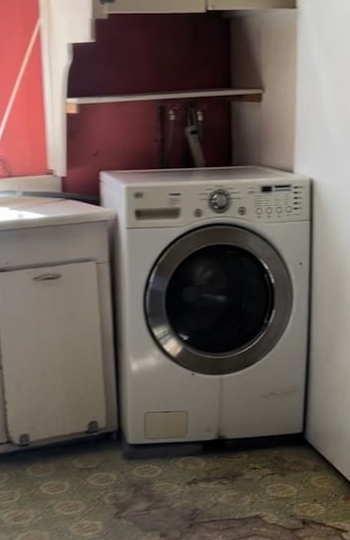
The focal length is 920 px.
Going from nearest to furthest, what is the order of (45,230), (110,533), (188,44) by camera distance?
(110,533) < (45,230) < (188,44)

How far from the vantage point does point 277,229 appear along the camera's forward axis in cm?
327

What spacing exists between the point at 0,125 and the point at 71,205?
18.8 inches

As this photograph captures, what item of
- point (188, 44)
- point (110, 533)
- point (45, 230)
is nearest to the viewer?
point (110, 533)

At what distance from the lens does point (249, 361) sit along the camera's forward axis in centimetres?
333

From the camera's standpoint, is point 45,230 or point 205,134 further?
point 205,134

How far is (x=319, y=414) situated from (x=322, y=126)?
39.7 inches

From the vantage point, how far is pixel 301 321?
335 cm

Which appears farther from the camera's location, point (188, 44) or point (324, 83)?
point (188, 44)

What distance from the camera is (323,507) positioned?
2.93 m

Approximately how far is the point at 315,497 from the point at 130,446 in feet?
2.35

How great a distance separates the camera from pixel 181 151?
3933 mm

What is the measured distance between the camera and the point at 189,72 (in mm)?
3910

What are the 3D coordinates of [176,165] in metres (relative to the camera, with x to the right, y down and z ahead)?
(0.00, -0.44, 3.94)

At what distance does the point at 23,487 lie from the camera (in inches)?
122

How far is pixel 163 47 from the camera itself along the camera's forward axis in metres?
3.84

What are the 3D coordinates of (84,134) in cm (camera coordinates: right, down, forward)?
(-37, -55, 378)

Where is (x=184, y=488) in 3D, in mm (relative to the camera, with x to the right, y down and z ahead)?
(33, 742, 3087)

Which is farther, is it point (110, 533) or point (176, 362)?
point (176, 362)

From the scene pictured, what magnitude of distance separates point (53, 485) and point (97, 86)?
162cm

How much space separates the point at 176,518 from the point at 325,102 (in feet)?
4.74

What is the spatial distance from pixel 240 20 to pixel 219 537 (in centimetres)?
212

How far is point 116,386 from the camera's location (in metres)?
3.47
